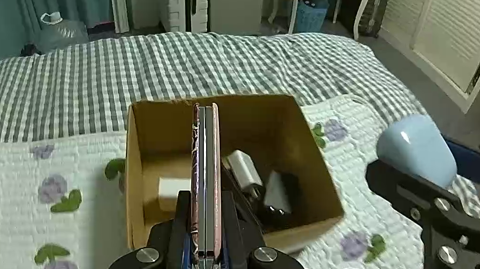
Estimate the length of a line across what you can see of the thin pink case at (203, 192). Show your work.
Real size ≈ 1.1 cm
Edge pixels: (191, 193), (220, 192)
Size in pixels = √((220 - 191)² + (193 - 192)²) = 29 px
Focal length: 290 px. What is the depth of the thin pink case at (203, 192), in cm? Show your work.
Distance from the camera = focal length · real size / size in pixels = 290 · 1.1 / 29 = 11.0 cm
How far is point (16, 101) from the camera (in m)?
0.47
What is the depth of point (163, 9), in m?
1.96
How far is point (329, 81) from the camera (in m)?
0.54
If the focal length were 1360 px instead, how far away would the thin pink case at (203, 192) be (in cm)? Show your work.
Distance from the camera = focal length · real size / size in pixels = 1360 · 1.1 / 29 = 51.6 cm
